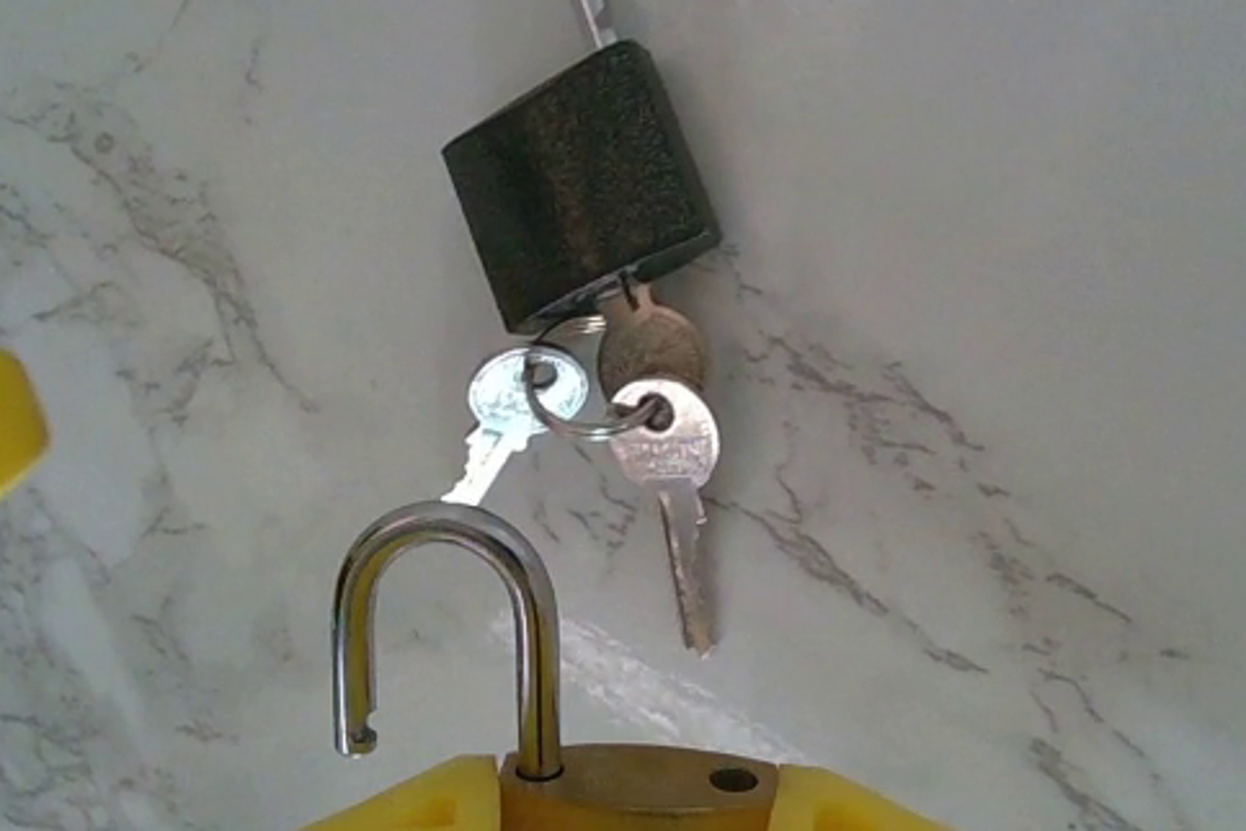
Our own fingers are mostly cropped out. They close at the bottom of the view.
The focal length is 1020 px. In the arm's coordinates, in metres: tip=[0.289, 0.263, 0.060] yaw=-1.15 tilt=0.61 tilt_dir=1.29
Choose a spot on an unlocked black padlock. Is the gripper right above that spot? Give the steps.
Unlocked black padlock: pixel (579, 179)
Spot straight below the gripper: (803, 687)
Gap right in the picture ≈ -0.025 m
Gap up in the picture ≈ 0.067 m
Picture right, in the arm's axes = (cos(yaw), sin(yaw)) = (cos(-1.15), sin(-1.15)) = (0.408, -0.913)
Picture up, in the arm's axes = (-sin(yaw), cos(yaw)) = (0.913, 0.408)
Move = gap right × picture right + gap up × picture up = -0.025 × (0.408, -0.913) + 0.067 × (0.913, 0.408) = (0.051, 0.050) m
New position = tip + move = (0.289, 0.263) + (0.051, 0.050) = (0.340, 0.313) m
Distance to move = √(0.051² + 0.050²) = 0.071 m
Lined up (within 0.02 m)? 0.071 ≥ 0.02, so no
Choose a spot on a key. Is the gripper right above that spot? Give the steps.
Key: pixel (509, 424)
Spot straight below the gripper: (803, 687)
Gap right in the picture ≈ -0.039 m
Gap up in the picture ≈ 0.035 m
Picture right, in the arm's axes = (cos(yaw), sin(yaw)) = (cos(-1.15), sin(-1.15)) = (0.408, -0.913)
Picture up, in the arm's axes = (-sin(yaw), cos(yaw)) = (0.913, 0.408)
Move = gap right × picture right + gap up × picture up = -0.039 × (0.408, -0.913) + 0.035 × (0.913, 0.408) = (0.016, 0.050) m
New position = tip + move = (0.289, 0.263) + (0.016, 0.050) = (0.305, 0.313) m
Distance to move = √(0.016² + 0.050²) = 0.052 m
Lined up (within 0.02 m)? 0.052 ≥ 0.02, so no
